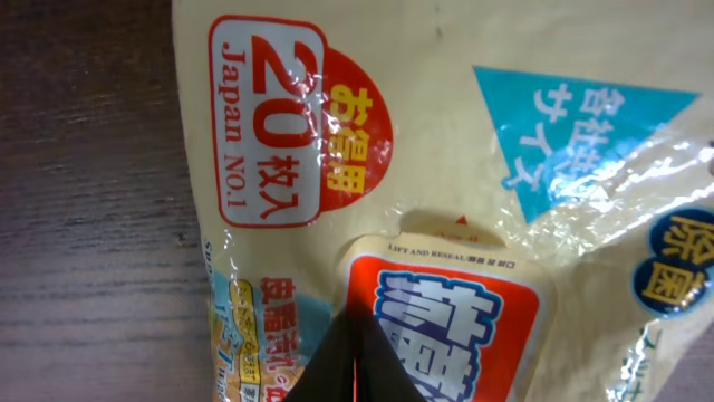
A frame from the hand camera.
Comparing pixel x=314, y=38 with pixel x=124, y=276, the object at greater depth is pixel x=124, y=276.
Comparing pixel x=414, y=276 with pixel x=136, y=344, the object at greater depth is pixel x=136, y=344.
Pixel x=338, y=250 sits 100 millimeters from the camera.
In camera coordinates, pixel x=360, y=197 has a depth of 97 millimeters.
Pixel x=527, y=130 sits 93 millimeters from the camera.
Straight-line distance, pixel x=136, y=344 to pixel x=338, y=250: 93 millimeters.
